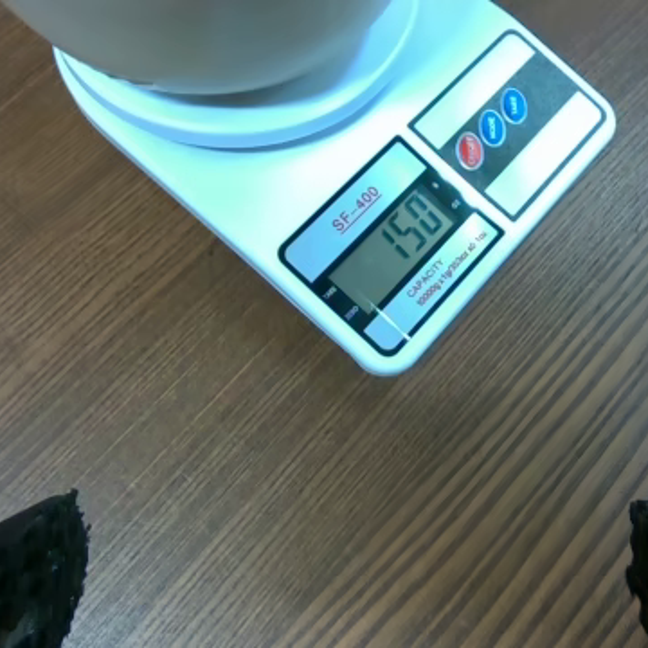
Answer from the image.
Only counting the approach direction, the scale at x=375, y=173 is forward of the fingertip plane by 150 millimeters.
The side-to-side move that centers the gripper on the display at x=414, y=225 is 16 millimeters to the right.
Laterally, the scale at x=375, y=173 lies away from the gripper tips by 2 millimeters to the right.
